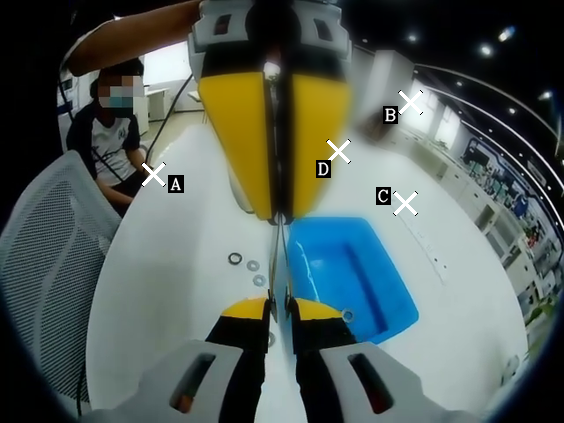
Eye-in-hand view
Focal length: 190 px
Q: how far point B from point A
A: 5.243 metres
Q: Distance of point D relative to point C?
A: 0.313 metres
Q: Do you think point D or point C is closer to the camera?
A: Point C
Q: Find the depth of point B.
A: 3.213 metres
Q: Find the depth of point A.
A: 0.334 metres
